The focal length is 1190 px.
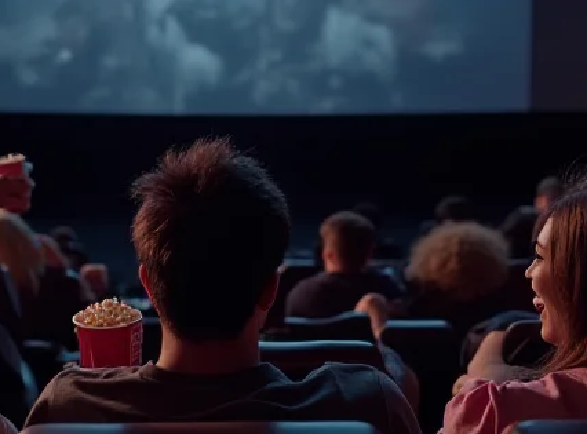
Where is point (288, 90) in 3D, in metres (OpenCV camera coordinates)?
(-0.04, -1.06, 9.97)

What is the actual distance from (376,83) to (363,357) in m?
8.09

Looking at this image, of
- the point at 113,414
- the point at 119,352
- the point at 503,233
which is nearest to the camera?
the point at 113,414

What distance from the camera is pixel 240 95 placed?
9.98 m

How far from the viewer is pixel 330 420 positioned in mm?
1413

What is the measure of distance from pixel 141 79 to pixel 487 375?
7.93m

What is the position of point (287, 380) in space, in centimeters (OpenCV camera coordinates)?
(-1, 21, 151)

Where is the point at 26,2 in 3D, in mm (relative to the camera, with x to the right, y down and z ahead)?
(-2204, -1779, 9704)

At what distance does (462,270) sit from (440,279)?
83 mm

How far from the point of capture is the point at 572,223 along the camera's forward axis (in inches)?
67.0

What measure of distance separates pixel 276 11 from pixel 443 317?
6104mm

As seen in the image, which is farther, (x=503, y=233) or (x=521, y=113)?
(x=521, y=113)

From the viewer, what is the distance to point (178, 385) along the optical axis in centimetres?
146

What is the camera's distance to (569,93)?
1021cm

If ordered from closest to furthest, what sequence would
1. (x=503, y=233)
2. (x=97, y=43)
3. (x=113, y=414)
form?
1. (x=113, y=414)
2. (x=503, y=233)
3. (x=97, y=43)

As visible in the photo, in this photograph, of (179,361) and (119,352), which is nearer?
(179,361)

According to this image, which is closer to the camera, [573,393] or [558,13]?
[573,393]

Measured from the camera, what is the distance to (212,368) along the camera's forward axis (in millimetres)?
1497

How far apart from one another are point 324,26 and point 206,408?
8644mm

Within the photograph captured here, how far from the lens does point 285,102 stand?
9990mm

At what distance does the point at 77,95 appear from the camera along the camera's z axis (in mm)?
9871

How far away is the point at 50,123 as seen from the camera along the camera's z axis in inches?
411

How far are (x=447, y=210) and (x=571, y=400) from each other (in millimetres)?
5330
